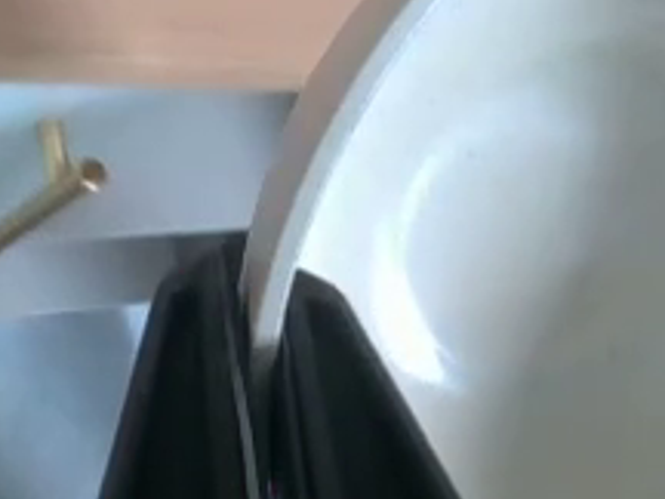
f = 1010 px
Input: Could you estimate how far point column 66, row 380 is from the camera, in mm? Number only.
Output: 1054
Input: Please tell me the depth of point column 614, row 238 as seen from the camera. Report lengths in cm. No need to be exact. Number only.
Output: 19
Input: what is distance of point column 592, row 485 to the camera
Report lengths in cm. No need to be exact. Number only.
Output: 19
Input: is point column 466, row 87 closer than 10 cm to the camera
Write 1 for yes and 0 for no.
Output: 0
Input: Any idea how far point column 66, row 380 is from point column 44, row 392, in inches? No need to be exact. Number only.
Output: 1
